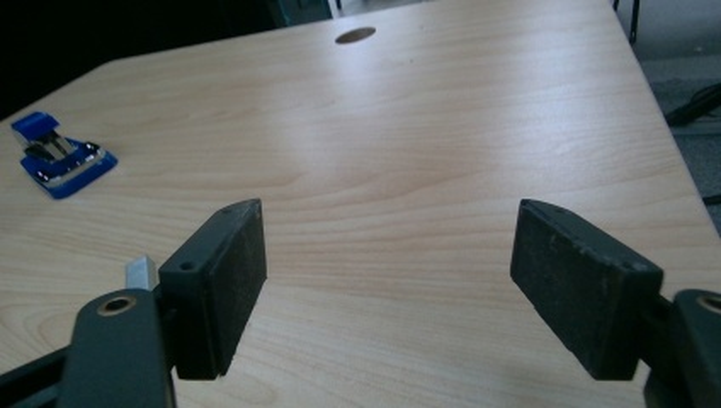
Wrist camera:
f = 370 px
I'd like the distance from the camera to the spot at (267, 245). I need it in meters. about 0.201 meters
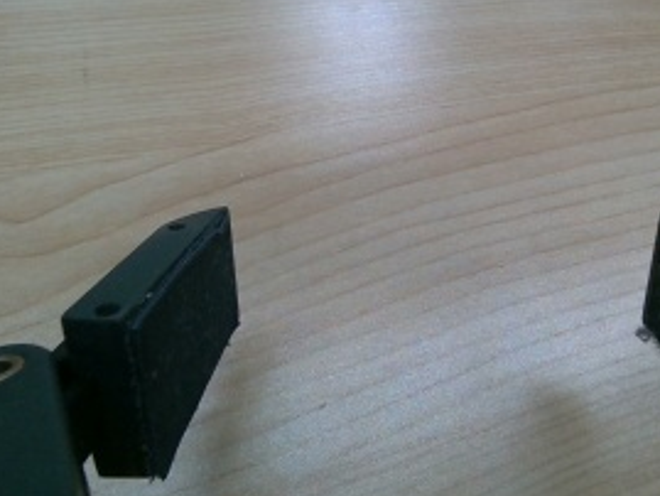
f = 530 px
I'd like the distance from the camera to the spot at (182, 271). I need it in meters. about 0.076 meters
